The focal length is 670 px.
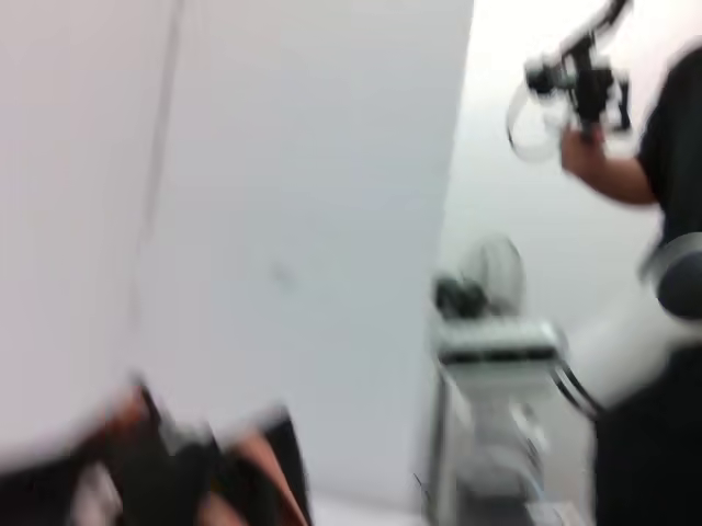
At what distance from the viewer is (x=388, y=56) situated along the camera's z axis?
86.0cm

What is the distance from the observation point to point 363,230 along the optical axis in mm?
879

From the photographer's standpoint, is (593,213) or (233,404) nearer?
(233,404)

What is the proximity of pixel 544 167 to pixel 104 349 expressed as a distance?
143.3 centimetres

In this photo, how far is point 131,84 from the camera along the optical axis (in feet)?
2.80

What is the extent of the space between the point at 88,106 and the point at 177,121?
0.15m

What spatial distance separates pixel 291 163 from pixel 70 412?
0.42m

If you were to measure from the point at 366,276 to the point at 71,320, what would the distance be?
36.9 cm

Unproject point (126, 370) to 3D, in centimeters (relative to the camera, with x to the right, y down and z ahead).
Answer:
(-30.0, 14.6, 93.1)

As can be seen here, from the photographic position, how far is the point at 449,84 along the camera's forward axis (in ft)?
2.81

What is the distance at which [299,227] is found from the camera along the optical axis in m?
0.89

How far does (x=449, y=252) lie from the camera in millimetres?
1984

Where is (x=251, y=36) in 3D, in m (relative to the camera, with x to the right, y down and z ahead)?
(-0.120, -0.301, 0.880)

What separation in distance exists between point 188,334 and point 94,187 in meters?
0.23

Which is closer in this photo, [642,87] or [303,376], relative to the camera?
[303,376]

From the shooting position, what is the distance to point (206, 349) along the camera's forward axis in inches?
36.02

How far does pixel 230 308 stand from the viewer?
0.91 meters

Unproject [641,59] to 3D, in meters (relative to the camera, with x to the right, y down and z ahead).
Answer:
(0.774, -0.539, 1.759)

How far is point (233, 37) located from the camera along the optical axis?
884 mm

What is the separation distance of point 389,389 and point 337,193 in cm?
27.0

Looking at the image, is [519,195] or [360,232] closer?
[360,232]
